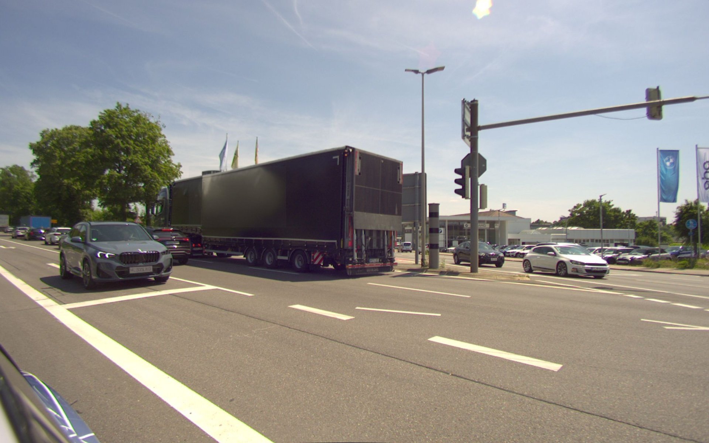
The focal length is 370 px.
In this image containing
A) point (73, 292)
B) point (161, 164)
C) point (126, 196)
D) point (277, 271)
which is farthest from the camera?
point (161, 164)

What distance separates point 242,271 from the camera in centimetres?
1310

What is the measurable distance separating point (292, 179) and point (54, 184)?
66200mm

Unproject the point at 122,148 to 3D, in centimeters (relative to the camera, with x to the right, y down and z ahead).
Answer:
(-2753, -846, 4474)

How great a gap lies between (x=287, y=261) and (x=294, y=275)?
4.60 feet

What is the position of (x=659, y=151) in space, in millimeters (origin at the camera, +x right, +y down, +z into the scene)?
(21488, -4661, 25503)

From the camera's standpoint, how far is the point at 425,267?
14.9 m

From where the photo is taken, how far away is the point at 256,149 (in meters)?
40.8

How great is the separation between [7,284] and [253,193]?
7746 millimetres

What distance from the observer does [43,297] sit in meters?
7.78

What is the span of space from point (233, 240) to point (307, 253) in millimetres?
4798

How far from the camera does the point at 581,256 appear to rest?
15.4 meters

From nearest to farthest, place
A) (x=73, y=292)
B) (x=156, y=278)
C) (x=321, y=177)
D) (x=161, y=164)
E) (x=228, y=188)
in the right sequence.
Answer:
(x=73, y=292), (x=156, y=278), (x=321, y=177), (x=228, y=188), (x=161, y=164)

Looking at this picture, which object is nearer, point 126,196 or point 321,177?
point 321,177

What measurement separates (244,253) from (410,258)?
23.2 ft

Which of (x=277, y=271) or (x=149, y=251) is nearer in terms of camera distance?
(x=149, y=251)

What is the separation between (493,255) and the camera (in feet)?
75.0

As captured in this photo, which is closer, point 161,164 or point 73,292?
point 73,292

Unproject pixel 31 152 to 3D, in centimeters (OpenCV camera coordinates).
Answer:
(-5209, -1084, 6050)

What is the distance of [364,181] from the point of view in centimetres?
1076

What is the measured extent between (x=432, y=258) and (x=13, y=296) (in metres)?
12.3

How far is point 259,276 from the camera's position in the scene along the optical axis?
37.4 ft

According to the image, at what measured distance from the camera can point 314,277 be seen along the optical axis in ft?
38.1
